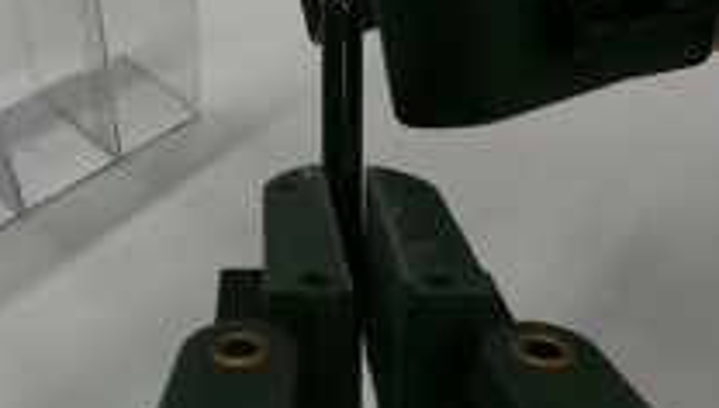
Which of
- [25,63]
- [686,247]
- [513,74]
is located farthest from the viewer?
[686,247]

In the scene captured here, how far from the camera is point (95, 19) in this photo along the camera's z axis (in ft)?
0.736

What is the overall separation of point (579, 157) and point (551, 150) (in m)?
0.011

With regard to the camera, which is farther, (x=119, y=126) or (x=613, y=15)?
(x=119, y=126)

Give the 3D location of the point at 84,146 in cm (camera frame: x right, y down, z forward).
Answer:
(-9.6, -2.0, 25.2)

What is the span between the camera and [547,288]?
0.845 ft

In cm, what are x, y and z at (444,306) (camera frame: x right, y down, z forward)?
(0.8, 1.0, 7.3)

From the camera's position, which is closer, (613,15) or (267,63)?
(613,15)

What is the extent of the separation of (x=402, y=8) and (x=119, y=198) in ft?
0.646

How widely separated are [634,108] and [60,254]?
0.805ft

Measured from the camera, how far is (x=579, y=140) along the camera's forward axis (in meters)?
0.317

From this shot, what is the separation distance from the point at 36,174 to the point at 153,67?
0.055 meters

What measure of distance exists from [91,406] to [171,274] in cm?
5.1

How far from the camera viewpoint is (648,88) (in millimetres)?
351

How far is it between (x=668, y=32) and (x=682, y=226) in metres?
0.215

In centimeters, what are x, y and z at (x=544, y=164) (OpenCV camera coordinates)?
(7.2, -1.6, 30.3)

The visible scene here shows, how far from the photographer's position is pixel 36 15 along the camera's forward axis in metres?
0.207

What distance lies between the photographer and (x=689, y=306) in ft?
0.855

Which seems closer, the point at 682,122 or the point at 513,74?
the point at 513,74

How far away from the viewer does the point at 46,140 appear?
0.236m

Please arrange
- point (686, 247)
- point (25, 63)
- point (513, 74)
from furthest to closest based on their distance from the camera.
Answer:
point (686, 247) → point (25, 63) → point (513, 74)

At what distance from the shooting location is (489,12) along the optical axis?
0.271 ft

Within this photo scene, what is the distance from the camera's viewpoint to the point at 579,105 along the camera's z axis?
0.335m
